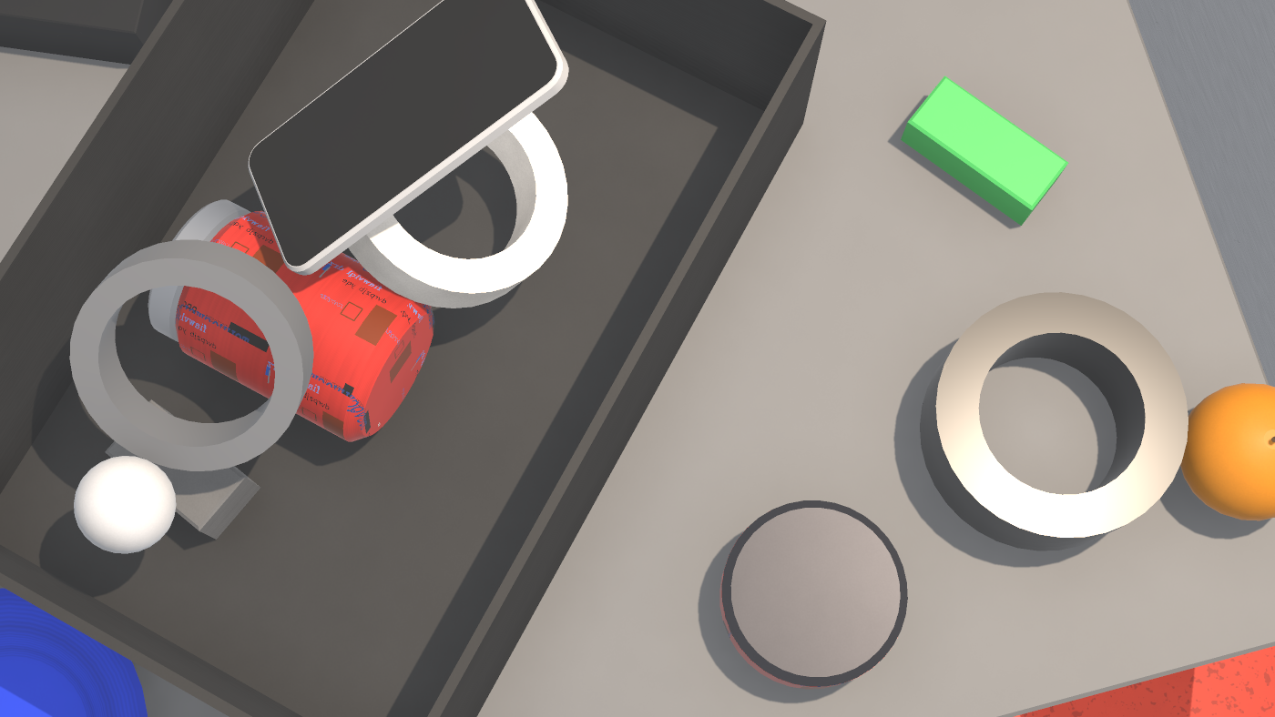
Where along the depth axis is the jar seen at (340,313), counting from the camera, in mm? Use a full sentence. The jar seen at (340,313) has a depth from the camera of 728 mm.
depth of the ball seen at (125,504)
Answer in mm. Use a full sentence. The estimated depth of the ball seen at (125,504) from the camera is 694 mm.
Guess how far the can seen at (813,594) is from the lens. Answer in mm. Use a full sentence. The can seen at (813,594) sits 739 mm from the camera.
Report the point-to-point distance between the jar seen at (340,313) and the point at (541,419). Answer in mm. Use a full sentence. The estimated distance from the point at (541,419) to the jar seen at (340,313) is 119 mm.
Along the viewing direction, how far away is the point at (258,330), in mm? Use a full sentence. The camera is separated from the point at (258,330) by 730 mm.
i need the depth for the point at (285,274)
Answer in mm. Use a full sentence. From where the picture was taken, the point at (285,274) is about 734 mm away.
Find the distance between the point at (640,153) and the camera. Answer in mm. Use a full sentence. Relative to the camera, the point at (640,153) sits at a depth of 825 mm.
